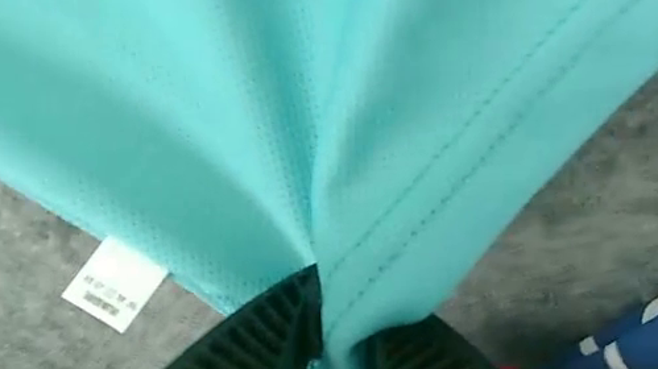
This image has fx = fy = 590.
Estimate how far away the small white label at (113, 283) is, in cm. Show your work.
True span ≈ 2.2 cm
Edges: (85, 263), (143, 305)
Apparent span = √((143 - 85)² + (305 - 263)²) = 72 px
Depth = focal length × true span / apparent span = 590 × 2.2 / 72 = 18.0 cm
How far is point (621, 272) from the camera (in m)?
0.158
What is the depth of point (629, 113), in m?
0.132
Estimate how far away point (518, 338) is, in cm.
17.8
